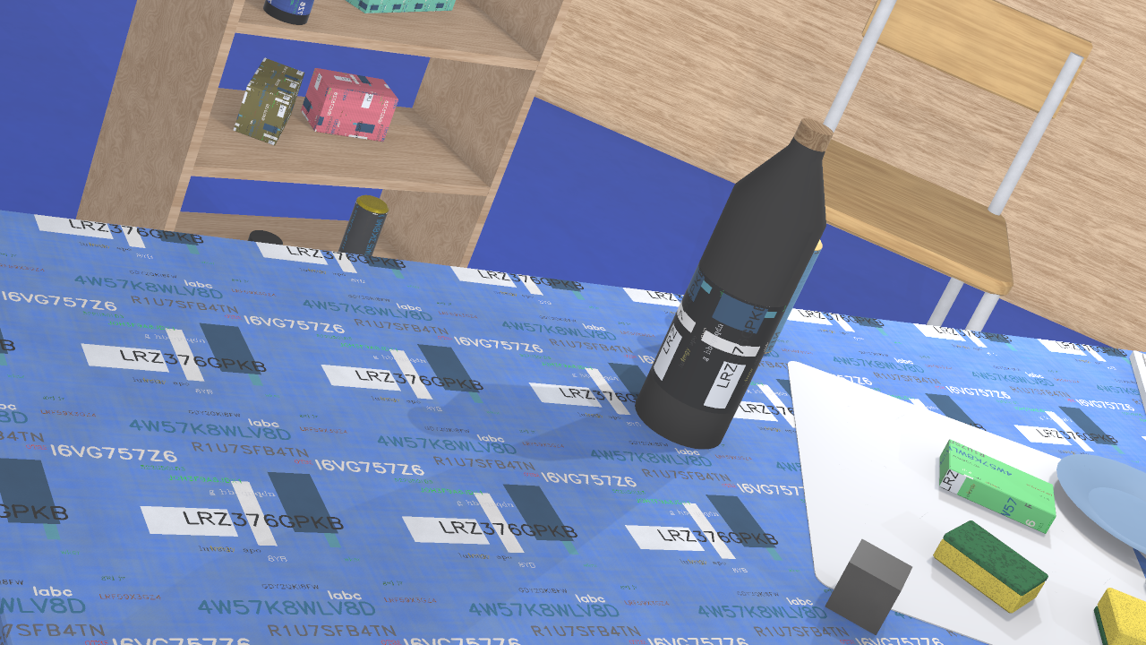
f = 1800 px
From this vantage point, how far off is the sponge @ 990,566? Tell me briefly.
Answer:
Close to 5.2 ft.
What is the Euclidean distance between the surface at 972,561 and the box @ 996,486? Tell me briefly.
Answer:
Around 0.5 ft, point to point.
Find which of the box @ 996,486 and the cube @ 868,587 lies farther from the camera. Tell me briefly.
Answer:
The box, it's more distant.
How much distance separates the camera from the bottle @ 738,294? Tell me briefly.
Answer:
Its depth is about 5.1 ft.
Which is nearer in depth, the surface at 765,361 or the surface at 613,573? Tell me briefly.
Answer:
Pretty sure it's the surface at 613,573.
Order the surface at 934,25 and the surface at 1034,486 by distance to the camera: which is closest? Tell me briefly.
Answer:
That's the surface at 1034,486.
